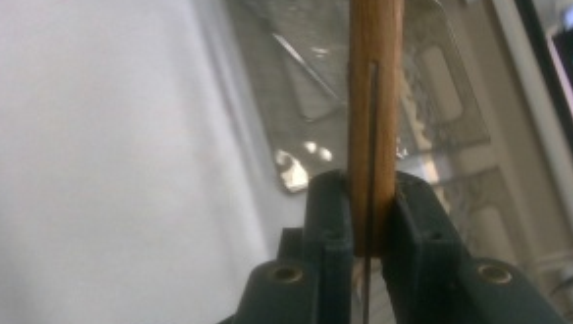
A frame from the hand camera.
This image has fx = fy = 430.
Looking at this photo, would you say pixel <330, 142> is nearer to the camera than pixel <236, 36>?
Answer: Yes.
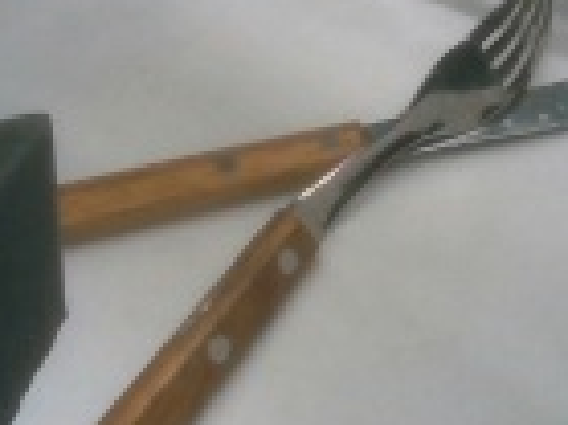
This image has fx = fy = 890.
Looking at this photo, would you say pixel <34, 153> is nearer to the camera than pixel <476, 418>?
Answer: Yes.
